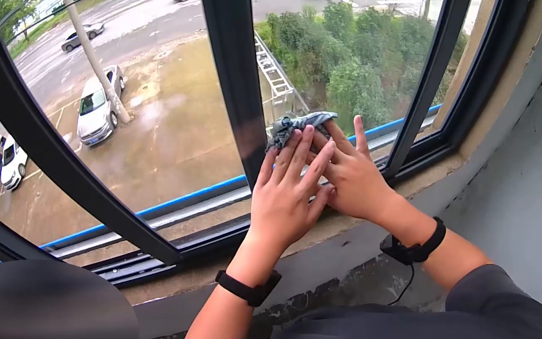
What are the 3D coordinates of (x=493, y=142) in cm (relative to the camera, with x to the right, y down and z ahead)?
(101.0, -10.4, 85.2)

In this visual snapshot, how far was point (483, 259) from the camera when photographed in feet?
1.011

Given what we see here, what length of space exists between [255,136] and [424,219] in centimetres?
28.9

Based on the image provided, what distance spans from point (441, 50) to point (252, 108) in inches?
12.41

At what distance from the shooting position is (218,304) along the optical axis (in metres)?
0.327

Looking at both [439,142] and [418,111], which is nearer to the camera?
[418,111]

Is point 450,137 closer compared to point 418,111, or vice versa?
point 418,111

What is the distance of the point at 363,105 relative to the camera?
4.744 metres

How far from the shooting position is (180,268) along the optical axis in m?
0.596

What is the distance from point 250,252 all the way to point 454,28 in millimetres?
466

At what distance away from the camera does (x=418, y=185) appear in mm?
653

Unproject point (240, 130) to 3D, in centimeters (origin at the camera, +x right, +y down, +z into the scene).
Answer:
(-4.1, -5.3, 35.0)

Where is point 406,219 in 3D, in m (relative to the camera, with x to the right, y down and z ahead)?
(0.201, 0.080, 0.348)

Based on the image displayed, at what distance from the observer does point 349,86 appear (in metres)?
4.920

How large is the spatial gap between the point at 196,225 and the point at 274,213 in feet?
1.292

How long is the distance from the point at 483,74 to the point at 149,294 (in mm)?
1024

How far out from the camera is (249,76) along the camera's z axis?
0.286 m

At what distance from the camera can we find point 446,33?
289 mm

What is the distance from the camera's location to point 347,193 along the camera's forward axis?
36.2cm

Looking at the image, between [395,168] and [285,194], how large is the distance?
398 mm
